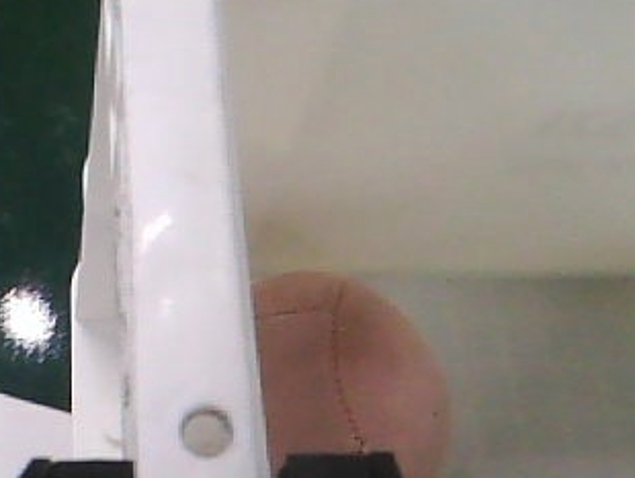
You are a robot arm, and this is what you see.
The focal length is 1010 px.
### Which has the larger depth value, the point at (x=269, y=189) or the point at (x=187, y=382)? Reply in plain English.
Between the point at (x=269, y=189) and the point at (x=187, y=382), the object deeper in the scene is the point at (x=269, y=189).

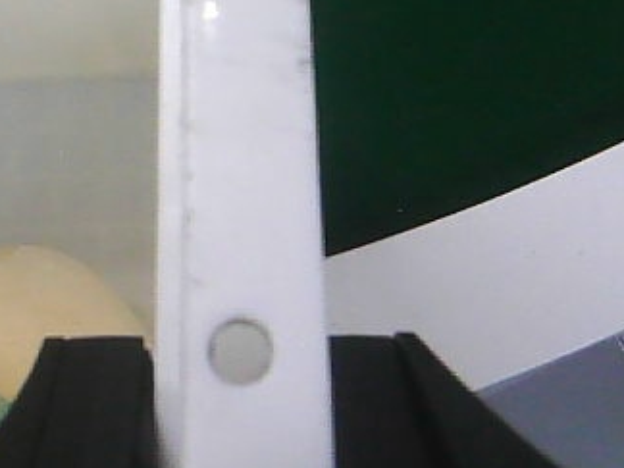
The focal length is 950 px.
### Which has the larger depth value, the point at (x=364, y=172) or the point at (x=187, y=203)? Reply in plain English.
Between the point at (x=364, y=172) and the point at (x=187, y=203), the object deeper in the scene is the point at (x=364, y=172).

